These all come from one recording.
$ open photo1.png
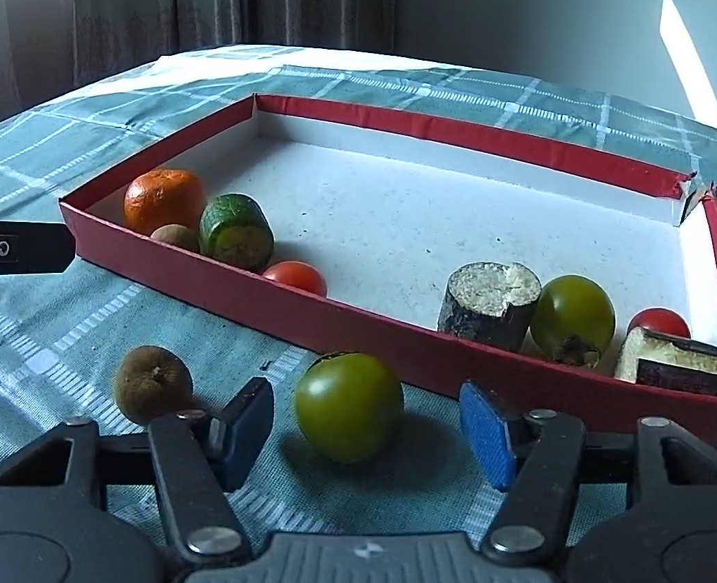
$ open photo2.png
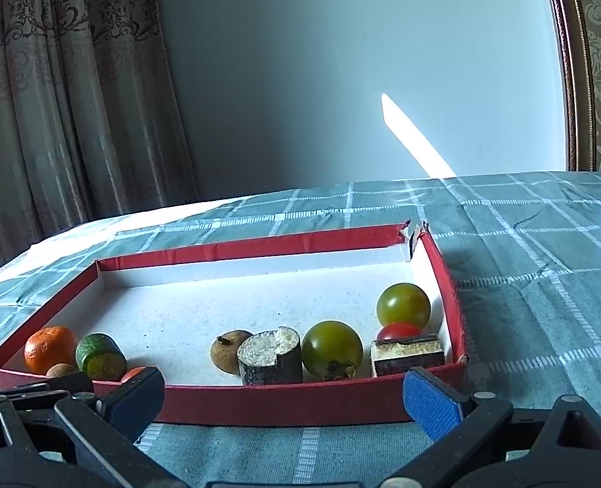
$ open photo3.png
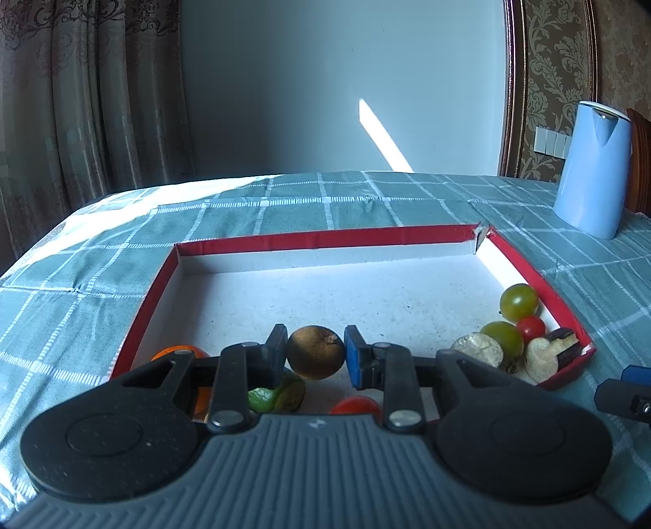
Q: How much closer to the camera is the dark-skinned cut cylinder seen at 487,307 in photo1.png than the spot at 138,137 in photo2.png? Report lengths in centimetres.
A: 102.7 centimetres
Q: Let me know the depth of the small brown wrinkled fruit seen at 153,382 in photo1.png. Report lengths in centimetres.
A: 15.7 centimetres
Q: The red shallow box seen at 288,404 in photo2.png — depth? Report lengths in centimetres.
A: 17.5 centimetres
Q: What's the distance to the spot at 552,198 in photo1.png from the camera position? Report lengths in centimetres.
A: 29.9 centimetres
